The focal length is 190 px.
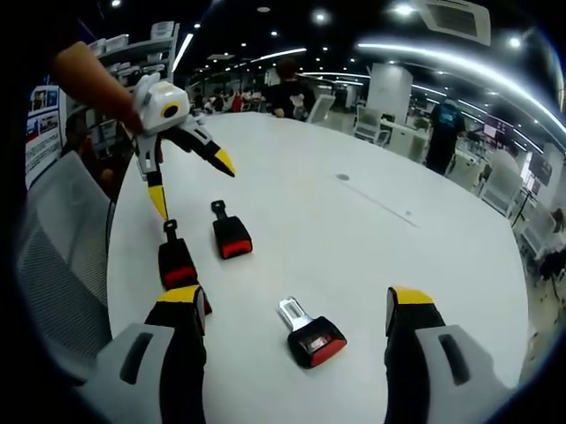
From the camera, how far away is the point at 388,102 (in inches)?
153.92

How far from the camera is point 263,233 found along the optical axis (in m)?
0.319

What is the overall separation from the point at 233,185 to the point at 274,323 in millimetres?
351

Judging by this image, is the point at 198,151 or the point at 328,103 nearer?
the point at 198,151

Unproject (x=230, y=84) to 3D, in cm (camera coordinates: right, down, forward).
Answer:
(-194.0, -420.1, 505.0)

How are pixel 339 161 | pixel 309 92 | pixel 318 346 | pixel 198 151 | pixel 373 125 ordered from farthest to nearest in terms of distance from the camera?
pixel 373 125 > pixel 309 92 > pixel 339 161 > pixel 198 151 > pixel 318 346

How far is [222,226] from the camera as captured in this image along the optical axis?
28.4 cm

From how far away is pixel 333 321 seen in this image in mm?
194

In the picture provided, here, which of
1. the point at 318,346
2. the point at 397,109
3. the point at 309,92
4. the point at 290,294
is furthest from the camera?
the point at 397,109

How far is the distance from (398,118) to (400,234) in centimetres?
514.1

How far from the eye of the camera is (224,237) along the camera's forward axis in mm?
263

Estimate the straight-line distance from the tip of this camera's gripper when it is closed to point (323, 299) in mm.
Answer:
116

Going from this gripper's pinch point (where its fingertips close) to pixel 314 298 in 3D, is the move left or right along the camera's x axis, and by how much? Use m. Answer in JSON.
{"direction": "right", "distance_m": 0.030}

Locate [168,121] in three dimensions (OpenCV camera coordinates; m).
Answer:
(-0.165, -0.122, 0.199)

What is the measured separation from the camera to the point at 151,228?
299 mm

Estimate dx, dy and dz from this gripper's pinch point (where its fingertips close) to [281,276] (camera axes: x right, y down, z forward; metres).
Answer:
(-0.013, 0.032, 0.122)

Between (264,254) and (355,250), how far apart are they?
0.489ft

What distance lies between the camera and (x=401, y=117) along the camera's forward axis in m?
3.875

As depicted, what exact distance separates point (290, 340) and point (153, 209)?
0.387 metres

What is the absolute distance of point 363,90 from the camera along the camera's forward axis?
435.4cm

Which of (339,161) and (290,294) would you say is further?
(339,161)

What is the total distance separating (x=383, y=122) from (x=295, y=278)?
10.907 feet

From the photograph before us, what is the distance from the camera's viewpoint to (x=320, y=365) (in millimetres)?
147

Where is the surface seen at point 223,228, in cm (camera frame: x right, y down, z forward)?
(-10.2, 3.0, 28.1)

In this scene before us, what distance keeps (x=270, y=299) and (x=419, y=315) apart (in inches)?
7.25

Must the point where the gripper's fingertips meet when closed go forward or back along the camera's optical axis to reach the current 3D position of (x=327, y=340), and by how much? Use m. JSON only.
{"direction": "forward", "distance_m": 0.024}

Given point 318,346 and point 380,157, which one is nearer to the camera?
point 318,346
